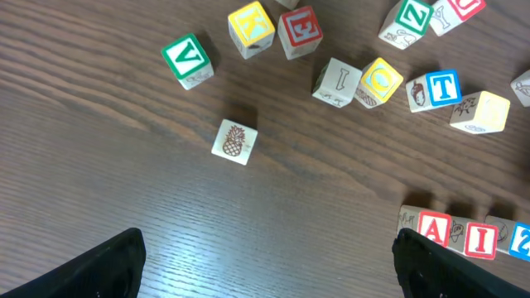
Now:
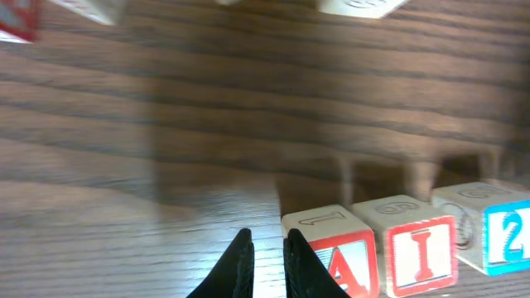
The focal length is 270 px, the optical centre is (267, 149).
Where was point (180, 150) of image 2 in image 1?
[379, 165]
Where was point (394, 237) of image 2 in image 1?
[471, 227]
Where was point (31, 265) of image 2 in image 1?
[306, 195]
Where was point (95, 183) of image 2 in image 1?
[342, 168]
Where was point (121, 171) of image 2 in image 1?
[353, 167]
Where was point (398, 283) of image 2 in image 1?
[469, 249]
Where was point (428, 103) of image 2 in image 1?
[490, 178]
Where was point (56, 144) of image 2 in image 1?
[333, 148]
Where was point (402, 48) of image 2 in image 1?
[482, 149]
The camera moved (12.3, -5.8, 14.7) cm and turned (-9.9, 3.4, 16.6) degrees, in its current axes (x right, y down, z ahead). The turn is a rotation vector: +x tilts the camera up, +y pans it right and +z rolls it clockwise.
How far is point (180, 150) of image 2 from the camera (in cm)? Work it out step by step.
Match in image 1: (379, 165)
Lens distortion: small
Corrected for the turn = (379, 165) rotated by (9.9, -3.4, -16.6) degrees = (356, 89)
Disparity in x = 356 - 180 = 176 px
Pixels from centre = 356 - 267 = 89 px
Depth = (focal length * move right - pixels from centre * move ahead) / disparity = (270 * 12.3 - 89 * 14.7) / 176 = (3321 - 1308.3) / 176 = 2012.7 / 176 = 11.4 cm
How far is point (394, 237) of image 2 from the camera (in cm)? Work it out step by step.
Match in image 1: (471, 227)
Lens distortion: small
Corrected for the turn = (471, 227) rotated by (9.9, -3.4, -16.6) degrees = (450, 122)
Disparity in y = 122 - 237 = -115 px
Pixels from centre = 122 - 149 = -27 px
Depth = (focal length * move down - pixels from centre * move ahead) / disparity = (270 * (-5.8) - (-27) * 14.7) / (-115) = (-1566 - (-396.9)) / (-115) = -1169.1 / (-115) = 10.2 cm
